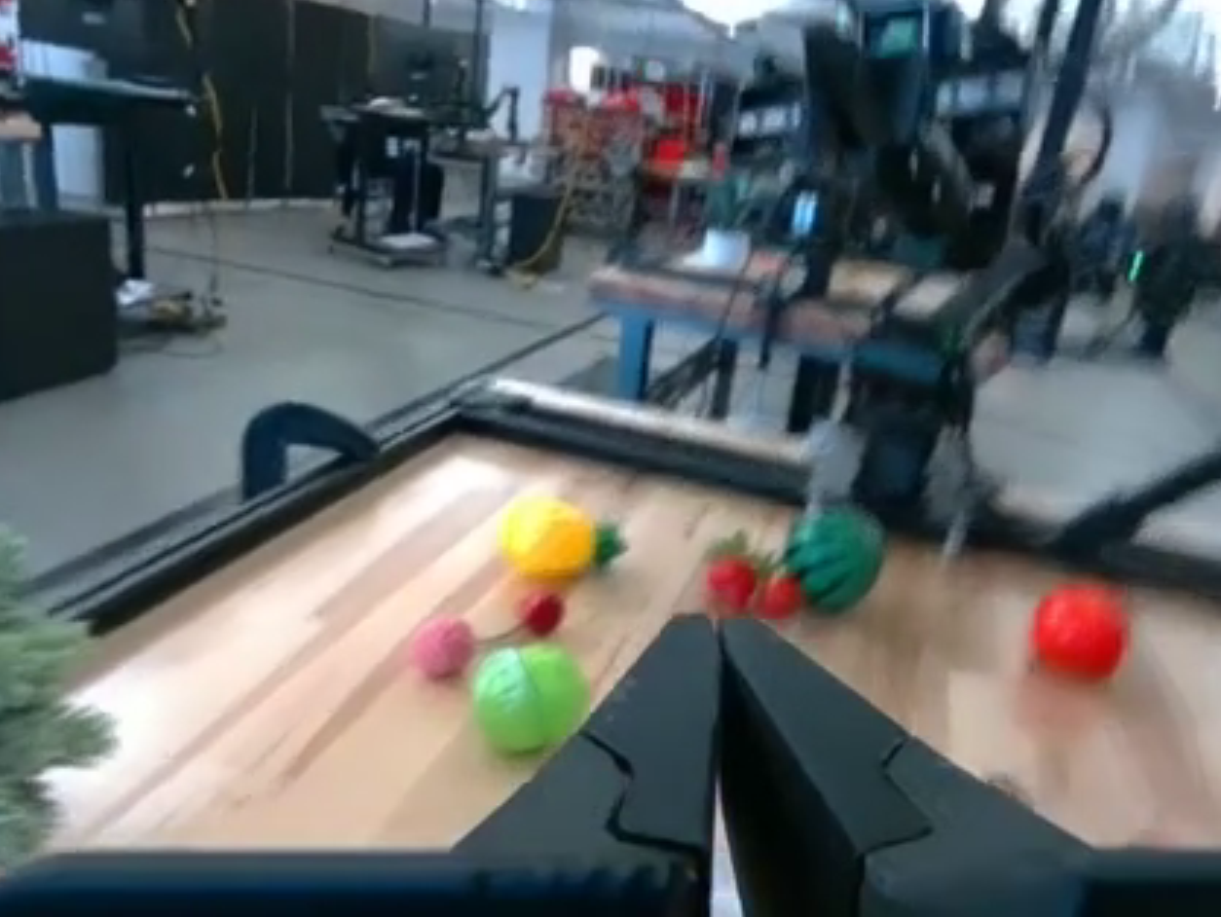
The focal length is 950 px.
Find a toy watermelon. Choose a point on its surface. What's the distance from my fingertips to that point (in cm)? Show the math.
Where the fingertips would meet: pixel (732, 663), depth: about 11.0 cm
Toy watermelon: pixel (833, 547), depth: about 56.6 cm
Ahead = object depth - fingertip depth = 56.6 - 11.0 = 45.6 cm
Right of the fingertips: about 10.3 cm
Down from the fingertips: about 1.0 cm
Total distance = sqrt(ahead^2 + right^2 + down^2) = sqrt(45.6^2 + 10.3^2 + 1.0^2) = 46.8 cm
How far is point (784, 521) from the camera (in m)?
0.712
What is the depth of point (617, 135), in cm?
453.1
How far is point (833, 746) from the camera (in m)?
0.072
